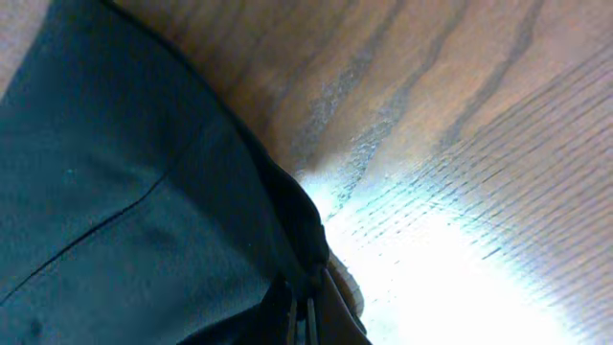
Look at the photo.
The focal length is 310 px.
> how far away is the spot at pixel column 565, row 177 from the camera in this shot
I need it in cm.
12.0
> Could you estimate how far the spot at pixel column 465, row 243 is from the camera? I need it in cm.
13.2
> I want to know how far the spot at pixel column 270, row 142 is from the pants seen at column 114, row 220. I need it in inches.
3.0
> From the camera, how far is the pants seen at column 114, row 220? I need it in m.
0.131
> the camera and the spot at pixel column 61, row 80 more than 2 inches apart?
yes
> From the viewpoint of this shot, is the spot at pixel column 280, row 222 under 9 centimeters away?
no
